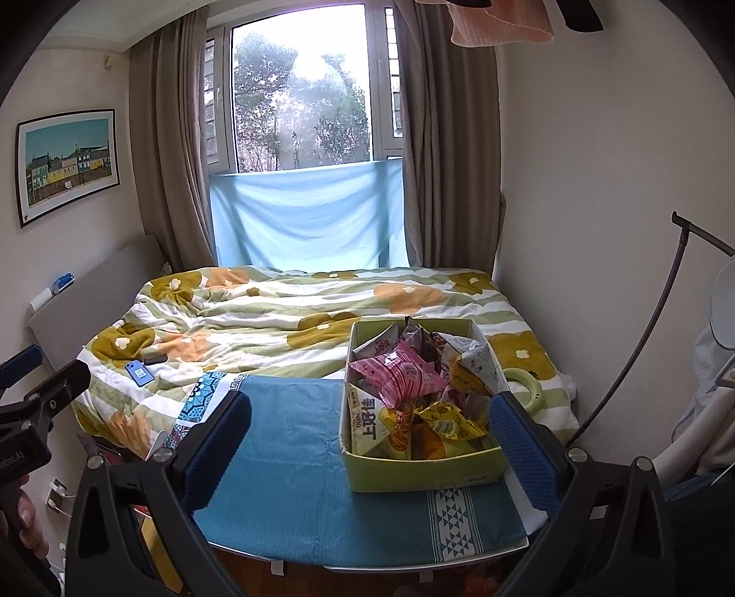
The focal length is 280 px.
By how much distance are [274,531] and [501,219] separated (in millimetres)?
1662

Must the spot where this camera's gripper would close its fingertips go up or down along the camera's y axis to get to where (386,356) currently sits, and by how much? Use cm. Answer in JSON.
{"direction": "down", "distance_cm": 3.4}

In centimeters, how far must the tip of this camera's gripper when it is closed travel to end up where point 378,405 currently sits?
27.6

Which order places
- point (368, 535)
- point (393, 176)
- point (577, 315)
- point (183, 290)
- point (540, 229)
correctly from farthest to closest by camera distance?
point (393, 176), point (183, 290), point (540, 229), point (577, 315), point (368, 535)

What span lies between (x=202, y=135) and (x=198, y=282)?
3.118 feet

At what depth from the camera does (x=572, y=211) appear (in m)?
0.784

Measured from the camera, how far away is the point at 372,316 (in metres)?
1.139

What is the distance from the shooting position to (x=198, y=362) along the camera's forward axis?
0.914 meters

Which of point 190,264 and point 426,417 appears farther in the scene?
point 190,264

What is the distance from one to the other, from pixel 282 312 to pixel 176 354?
1.640 ft

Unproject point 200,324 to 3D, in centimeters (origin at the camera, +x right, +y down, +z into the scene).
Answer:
(-76.1, 6.0, 111.5)

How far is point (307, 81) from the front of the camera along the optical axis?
1.246 meters

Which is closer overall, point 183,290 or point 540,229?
point 540,229

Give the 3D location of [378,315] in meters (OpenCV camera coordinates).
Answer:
(0.043, 0.015, 1.142)

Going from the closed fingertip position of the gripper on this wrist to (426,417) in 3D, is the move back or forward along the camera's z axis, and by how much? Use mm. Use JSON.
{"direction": "forward", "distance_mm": 237}

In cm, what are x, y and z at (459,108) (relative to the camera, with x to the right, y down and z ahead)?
(47.6, -105.6, 112.9)

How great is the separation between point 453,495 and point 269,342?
33.13 inches

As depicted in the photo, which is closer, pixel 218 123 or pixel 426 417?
pixel 426 417

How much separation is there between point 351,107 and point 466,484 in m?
1.789

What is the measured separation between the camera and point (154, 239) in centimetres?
142.1

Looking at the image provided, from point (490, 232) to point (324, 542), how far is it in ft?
5.293

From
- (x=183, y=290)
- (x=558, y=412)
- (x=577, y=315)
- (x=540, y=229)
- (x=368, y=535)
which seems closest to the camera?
(x=368, y=535)

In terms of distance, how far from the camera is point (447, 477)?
0.332 m

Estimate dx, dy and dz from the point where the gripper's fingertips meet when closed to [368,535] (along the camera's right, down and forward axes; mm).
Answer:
(0, 279, 175)

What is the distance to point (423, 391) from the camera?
0.426 m

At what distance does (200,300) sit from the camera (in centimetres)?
123.3

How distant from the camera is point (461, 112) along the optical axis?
3.729ft
